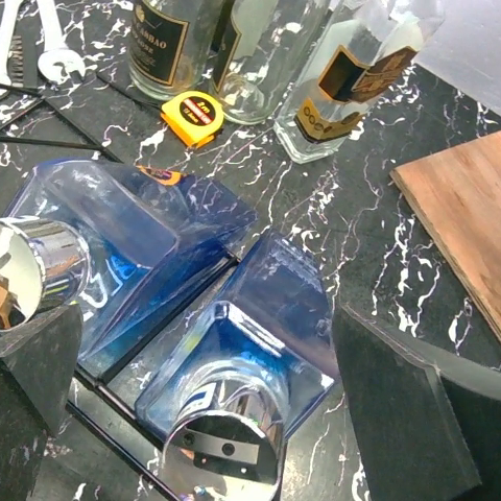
Tell me the distance from the camera to the yellow tape measure. In cm, please. A rough figure will do.
47
Relative to the hand, does the yellow tape measure fall on the left or right?
left
